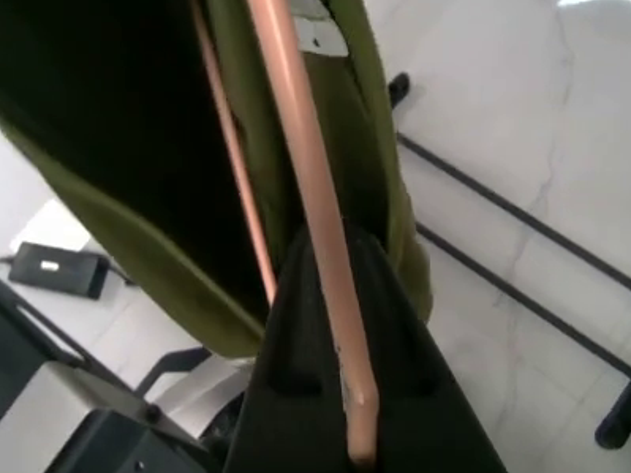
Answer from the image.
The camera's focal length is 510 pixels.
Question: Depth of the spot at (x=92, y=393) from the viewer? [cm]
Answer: 34.0 centimeters

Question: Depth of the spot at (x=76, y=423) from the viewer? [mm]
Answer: 326 millimeters

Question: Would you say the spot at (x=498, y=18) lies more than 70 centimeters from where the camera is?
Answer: yes

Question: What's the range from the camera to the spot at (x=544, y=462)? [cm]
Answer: 92.4 centimeters

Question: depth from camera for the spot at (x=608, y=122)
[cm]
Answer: 109.0 centimeters

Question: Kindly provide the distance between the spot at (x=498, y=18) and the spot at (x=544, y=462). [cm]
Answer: 93.5 centimeters

